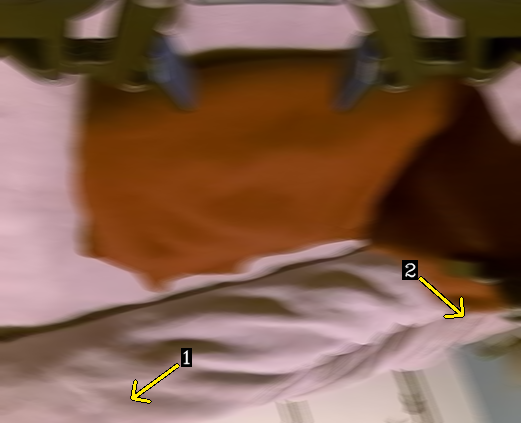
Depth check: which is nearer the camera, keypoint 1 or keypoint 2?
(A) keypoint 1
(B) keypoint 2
A
